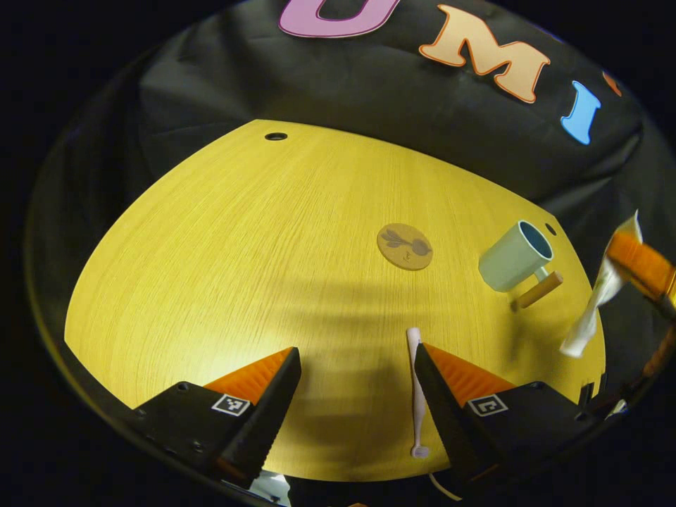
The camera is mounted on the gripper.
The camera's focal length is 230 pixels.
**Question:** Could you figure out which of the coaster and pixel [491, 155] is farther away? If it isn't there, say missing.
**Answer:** pixel [491, 155]

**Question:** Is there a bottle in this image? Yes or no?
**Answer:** no

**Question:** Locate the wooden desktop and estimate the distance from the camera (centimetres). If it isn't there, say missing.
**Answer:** [248, 282], 19.4 cm

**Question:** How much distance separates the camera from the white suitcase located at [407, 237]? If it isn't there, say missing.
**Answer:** missing

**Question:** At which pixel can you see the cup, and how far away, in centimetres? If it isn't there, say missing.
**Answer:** [515, 254], 21.7 cm

